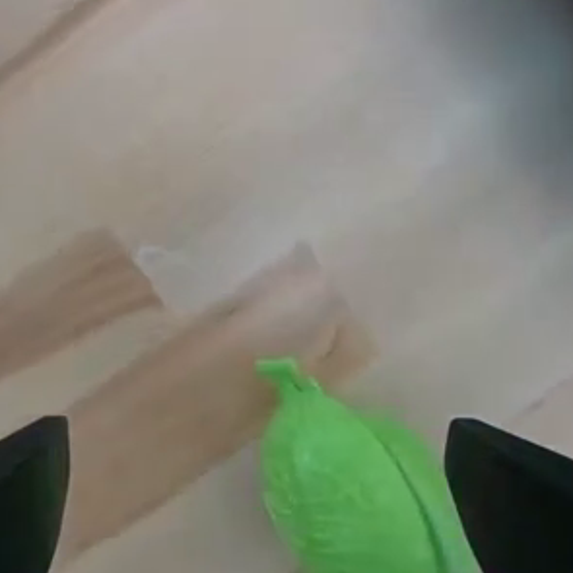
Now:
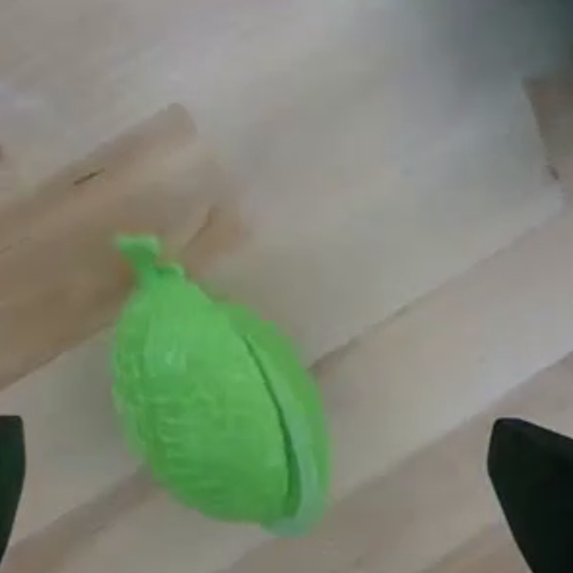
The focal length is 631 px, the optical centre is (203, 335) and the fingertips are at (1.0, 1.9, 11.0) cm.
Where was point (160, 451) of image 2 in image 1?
[313, 549]
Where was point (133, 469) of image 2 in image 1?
[288, 571]
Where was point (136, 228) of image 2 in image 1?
[274, 352]
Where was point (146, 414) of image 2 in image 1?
[298, 515]
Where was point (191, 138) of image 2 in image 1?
[315, 270]
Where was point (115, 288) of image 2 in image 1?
[260, 406]
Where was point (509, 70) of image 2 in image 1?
out of view
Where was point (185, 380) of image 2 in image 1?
[332, 481]
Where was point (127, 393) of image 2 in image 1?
[279, 497]
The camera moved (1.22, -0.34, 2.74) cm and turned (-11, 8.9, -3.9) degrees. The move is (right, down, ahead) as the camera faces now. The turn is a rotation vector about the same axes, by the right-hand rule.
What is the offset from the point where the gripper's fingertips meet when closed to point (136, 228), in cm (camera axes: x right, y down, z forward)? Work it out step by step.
Match in image 1: (274, 352)
Lens distortion: small
With the camera's turn undone = (274, 352) rotated by (11, -8.9, 3.9) degrees = (179, 231)
Parallax in x = 179 − 136 = 43 px
Pixels from centre = 179 − 203 = -24 px
Depth = (focal length × move right − pixels from centre × move ahead) / parallax = (631 × 1.22 − (-24) × 2.74) / 43 = (769.82 − (-65.76)) / 43 = 835.58 / 43 = 19.4 cm
Right of the camera = (x − centre x) × depth / focal length = (136 − 203) × 19.4 / 631 = -2.1 cm
Down from the camera = (y − centre y) × depth / focal length = (228 − 335) × 19.4 / 631 = -3.3 cm
Offset = (right, down, depth) − fingertips = (-2.1, -3.3, 19.4) − (1.0, 1.9, 11.0) = (-3.1, -5.2, 8.4) cm
Between the fingers? no
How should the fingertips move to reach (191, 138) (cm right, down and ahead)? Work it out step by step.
Match in image 1: (315, 270)
Lens distortion: small
With the camera's turn undone = (315, 270) rotated by (11, -8.9, 3.9) degrees = (226, 150)
Parallax in x = 226 − 191 = 35 px
Pixels from centre = 226 − 203 = 23 px
Depth = (focal length × move right − pixels from centre × move ahead) / parallax = (631 × 1.22 − 23 × 2.74) / 35 = (769.82 − 63.02) / 35 = 706.8 / 35 = 20.2 cm
Right of the camera = (x − centre x) × depth / focal length = (191 − 203) × 20.2 / 631 = -0.4 cm
Down from the camera = (y − centre y) × depth / focal length = (138 − 335) × 20.2 / 631 = -6.3 cm
Offset = (right, down, depth) − fingertips = (-0.4, -6.3, 20.2) − (1.0, 1.9, 11.0) = (-1.4, -8.2, 9.2) cm
Between the fingers? no
